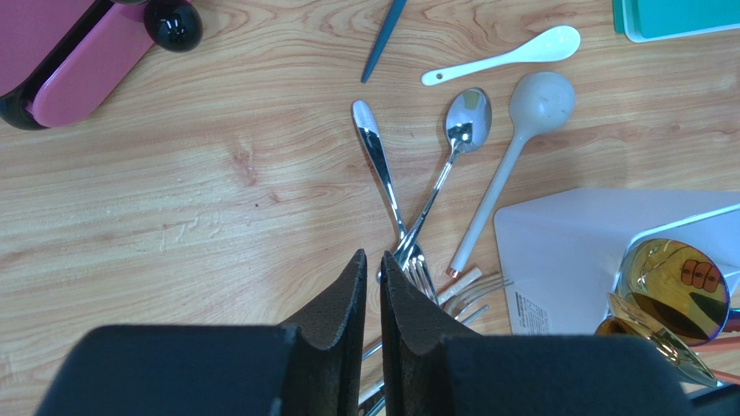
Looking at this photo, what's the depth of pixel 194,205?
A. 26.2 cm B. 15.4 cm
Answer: A
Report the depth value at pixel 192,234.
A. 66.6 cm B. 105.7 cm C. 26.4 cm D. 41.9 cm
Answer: C
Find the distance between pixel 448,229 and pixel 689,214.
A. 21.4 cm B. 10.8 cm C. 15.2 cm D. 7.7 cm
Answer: C
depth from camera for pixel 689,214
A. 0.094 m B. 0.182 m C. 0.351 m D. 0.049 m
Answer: B
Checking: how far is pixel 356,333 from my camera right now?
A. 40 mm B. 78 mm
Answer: B
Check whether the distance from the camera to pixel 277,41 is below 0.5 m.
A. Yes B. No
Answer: A
